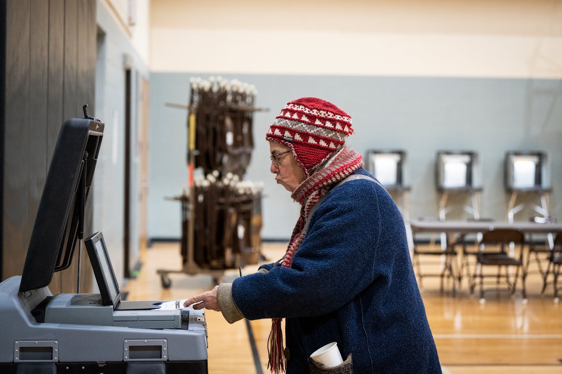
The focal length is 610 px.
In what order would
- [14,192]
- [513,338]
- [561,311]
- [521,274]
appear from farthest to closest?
[521,274] → [561,311] → [513,338] → [14,192]

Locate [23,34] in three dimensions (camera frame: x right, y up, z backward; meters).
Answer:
(-0.95, 0.56, -2.23)

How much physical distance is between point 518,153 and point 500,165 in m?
0.37

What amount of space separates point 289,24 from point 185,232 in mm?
5419

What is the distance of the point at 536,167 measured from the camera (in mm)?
10445

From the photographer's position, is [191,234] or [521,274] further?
[521,274]

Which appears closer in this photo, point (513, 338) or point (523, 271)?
point (513, 338)

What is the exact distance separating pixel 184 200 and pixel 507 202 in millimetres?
6659

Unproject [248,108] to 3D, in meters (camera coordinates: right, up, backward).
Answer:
(-0.34, 0.81, -6.24)

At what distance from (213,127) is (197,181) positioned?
58 centimetres

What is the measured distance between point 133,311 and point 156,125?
29.6 ft

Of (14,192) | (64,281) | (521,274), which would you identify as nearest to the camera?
(14,192)

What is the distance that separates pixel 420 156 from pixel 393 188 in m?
0.83

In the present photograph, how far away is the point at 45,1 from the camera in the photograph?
2525 millimetres

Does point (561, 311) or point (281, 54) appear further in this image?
point (281, 54)

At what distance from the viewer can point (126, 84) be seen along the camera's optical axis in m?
6.75

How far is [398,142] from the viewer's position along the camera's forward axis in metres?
10.6

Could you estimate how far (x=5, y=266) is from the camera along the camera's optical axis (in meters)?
2.07

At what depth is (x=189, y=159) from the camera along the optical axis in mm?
6258

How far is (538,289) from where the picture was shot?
23.2 feet

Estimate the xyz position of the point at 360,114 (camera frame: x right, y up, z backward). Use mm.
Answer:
(1396, 1269, -10570)

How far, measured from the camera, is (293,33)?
10484mm

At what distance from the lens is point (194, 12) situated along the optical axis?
10328 millimetres
